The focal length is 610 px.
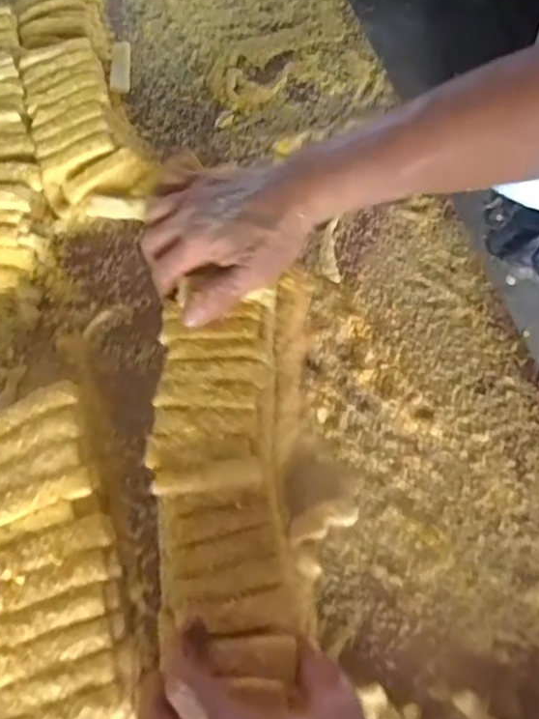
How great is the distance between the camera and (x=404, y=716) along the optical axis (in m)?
0.393

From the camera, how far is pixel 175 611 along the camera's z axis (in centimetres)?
37.8

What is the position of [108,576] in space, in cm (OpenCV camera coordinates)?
(-9.6, 12.4, 38.7)

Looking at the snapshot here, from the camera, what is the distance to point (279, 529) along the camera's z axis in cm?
41.5

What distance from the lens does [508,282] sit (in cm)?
135.5

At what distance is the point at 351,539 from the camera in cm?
42.6

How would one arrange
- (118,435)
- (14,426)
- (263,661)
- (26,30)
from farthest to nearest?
(26,30) > (118,435) > (14,426) > (263,661)

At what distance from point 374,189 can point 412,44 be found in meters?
1.382

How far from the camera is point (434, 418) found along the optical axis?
0.451m

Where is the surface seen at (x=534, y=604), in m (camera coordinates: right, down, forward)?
(0.163, 0.145, 0.413)

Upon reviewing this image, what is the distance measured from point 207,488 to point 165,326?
0.380 feet

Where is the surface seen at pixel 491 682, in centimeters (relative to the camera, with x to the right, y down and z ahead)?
(13.0, 18.5, 40.3)

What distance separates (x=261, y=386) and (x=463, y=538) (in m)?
0.162

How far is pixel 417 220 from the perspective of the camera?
1.643 feet

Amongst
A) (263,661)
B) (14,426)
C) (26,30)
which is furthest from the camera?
(26,30)

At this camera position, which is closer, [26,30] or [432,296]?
[432,296]

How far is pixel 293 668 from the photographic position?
361mm

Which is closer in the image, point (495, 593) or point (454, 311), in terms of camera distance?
point (495, 593)

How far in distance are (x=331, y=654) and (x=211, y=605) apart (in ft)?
0.281

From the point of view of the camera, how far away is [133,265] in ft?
1.614

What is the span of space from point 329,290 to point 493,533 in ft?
0.655

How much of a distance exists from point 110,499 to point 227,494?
0.093m

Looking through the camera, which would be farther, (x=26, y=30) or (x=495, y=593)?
(x=26, y=30)
